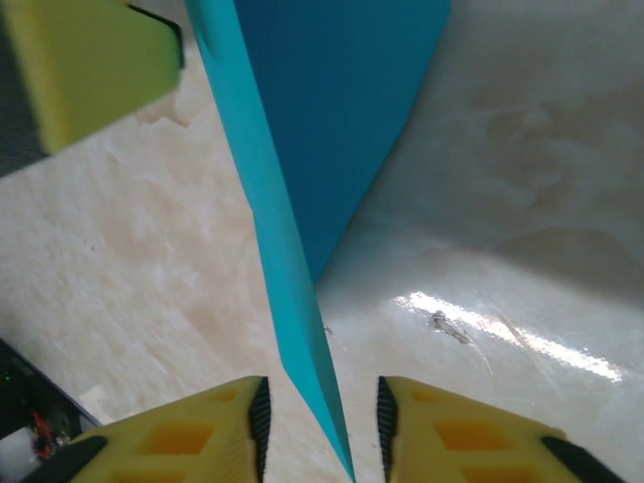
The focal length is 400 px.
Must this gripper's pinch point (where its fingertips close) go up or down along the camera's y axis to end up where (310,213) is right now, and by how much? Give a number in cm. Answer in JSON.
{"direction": "up", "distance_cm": 4.7}

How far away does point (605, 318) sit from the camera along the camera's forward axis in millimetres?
108

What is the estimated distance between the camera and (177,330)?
231 mm

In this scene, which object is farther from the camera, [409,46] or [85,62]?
[409,46]

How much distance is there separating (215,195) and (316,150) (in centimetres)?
6.7

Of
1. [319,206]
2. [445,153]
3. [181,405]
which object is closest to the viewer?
[181,405]

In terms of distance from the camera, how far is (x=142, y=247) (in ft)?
0.74

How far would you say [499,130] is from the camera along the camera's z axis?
0.11 meters

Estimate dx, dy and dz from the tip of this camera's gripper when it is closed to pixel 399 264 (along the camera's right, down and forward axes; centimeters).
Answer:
(2.7, -2.9, 4.5)

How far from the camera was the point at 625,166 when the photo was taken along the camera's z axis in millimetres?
97

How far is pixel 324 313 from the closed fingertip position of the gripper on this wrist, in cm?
7.2

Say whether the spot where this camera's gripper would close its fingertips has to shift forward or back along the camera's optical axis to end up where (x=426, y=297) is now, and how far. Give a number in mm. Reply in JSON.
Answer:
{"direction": "forward", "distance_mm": 44}

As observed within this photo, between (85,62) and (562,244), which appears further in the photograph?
(562,244)

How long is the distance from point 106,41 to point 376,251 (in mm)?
99

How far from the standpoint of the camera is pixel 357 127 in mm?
127

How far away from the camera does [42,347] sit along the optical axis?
37.4 cm

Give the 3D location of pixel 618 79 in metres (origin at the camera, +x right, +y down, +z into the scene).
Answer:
(0.070, -0.039, 0.093)

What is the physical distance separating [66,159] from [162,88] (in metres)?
0.19

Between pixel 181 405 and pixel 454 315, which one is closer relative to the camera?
pixel 181 405

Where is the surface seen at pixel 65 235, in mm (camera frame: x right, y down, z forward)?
(-182, -7, 278)

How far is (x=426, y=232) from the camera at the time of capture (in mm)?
130

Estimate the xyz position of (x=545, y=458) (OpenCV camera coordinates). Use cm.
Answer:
(3.3, 3.1, 5.8)

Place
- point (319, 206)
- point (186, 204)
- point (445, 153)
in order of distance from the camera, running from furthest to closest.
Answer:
point (186, 204) → point (319, 206) → point (445, 153)

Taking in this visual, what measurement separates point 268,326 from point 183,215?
0.07 m

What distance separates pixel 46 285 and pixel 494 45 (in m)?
0.36

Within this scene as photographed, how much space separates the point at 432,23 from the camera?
0.11 m

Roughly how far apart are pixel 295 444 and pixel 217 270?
0.10 meters
